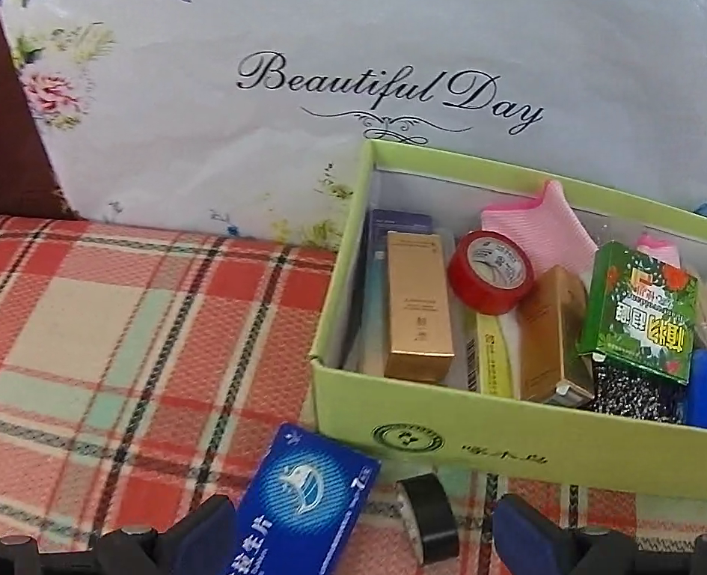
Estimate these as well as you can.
Estimate depth: the point at (197, 293).
=> 35.8 centimeters
What's the z-distance of the point at (687, 414) from the camera?
=> 24.1 centimeters
the point at (266, 382) or the point at (476, 29) nearer to camera
=> the point at (476, 29)
Judge whether the point at (96, 481) lies more than 40 centimeters away from the camera. (yes/no)
=> no
Measure how far the point at (687, 414) and the point at (96, 481) are from each other.
=> 31.9 centimeters
